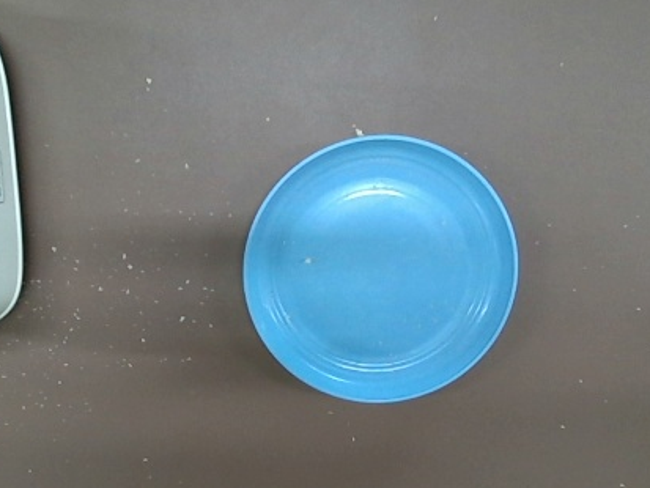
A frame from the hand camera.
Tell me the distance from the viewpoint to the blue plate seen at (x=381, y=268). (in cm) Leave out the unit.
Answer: 46.4
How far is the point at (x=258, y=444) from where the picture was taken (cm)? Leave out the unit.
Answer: 48.9
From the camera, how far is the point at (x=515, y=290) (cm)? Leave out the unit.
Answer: 45.0
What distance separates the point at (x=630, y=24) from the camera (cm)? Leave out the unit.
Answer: 45.1
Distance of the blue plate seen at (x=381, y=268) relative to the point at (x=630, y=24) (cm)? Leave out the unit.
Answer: 24.1
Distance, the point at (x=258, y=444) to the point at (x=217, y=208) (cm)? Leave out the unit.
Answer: 19.6
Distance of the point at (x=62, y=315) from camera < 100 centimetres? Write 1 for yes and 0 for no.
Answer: 1
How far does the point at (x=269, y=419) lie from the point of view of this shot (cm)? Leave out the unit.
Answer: 48.7
